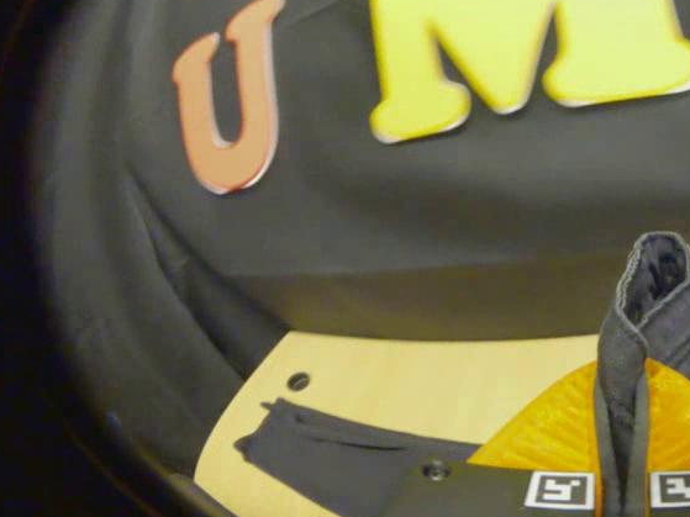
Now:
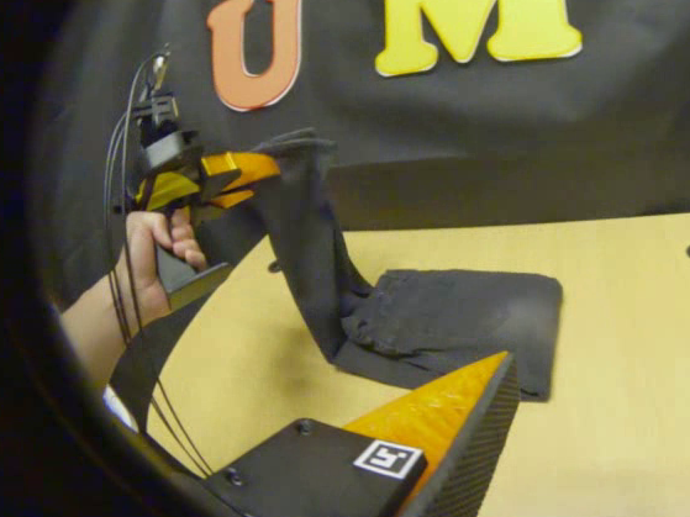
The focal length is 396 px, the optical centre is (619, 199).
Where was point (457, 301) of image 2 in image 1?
hidden
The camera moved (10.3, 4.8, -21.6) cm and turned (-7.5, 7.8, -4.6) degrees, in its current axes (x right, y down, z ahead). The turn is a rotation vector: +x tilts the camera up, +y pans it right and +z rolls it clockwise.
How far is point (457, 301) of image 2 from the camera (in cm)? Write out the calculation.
Same point in image 1: hidden, so can't triangulate
Estimated depth ≈ 58.4 cm
